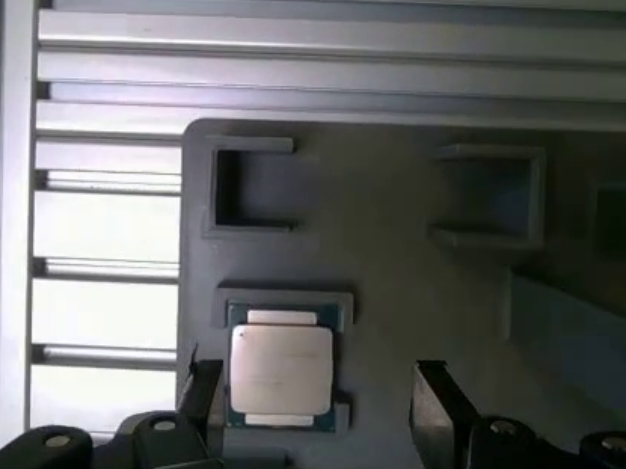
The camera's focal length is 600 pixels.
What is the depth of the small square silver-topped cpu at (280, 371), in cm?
25.3
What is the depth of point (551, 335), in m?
0.218
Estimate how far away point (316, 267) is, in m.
0.259
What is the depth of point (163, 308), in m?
0.268
